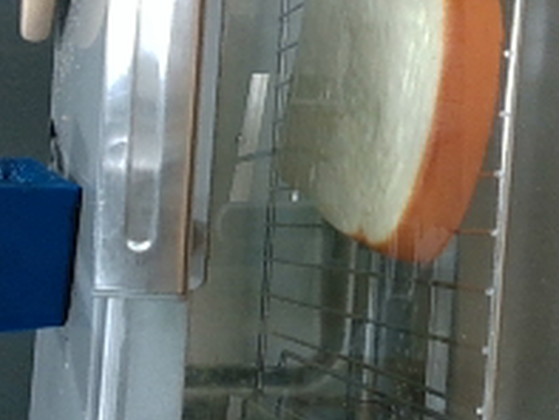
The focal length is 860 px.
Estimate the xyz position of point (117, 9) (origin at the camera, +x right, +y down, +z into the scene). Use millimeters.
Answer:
(-35, -44, 194)

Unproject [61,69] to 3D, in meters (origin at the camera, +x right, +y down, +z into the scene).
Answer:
(-0.091, -0.058, 0.371)

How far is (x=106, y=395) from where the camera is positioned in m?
0.244

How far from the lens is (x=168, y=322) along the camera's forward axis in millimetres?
244

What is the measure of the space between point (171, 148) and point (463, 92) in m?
0.110

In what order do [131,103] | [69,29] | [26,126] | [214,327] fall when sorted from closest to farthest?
[131,103] → [69,29] → [214,327] → [26,126]

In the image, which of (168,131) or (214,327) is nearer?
(168,131)

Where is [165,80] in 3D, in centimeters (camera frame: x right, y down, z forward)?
(-2.5, -2.9, 19.5)

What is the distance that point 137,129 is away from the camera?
195mm

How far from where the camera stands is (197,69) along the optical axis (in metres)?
0.197

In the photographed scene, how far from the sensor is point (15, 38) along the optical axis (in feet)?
1.834

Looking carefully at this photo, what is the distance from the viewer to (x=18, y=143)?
0.571 meters

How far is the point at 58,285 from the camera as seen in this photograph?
29.2 cm

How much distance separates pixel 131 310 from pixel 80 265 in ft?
0.154

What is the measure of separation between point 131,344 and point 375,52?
0.134m

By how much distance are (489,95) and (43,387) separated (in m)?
0.212

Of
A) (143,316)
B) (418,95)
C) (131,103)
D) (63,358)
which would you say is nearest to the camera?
(131,103)

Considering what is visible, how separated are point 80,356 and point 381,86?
133mm

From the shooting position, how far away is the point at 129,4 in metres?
0.194

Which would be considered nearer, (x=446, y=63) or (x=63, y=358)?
(x=446, y=63)

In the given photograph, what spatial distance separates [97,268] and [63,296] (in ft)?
0.339

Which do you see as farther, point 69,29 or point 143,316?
point 69,29

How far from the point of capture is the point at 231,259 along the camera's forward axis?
17.62 inches
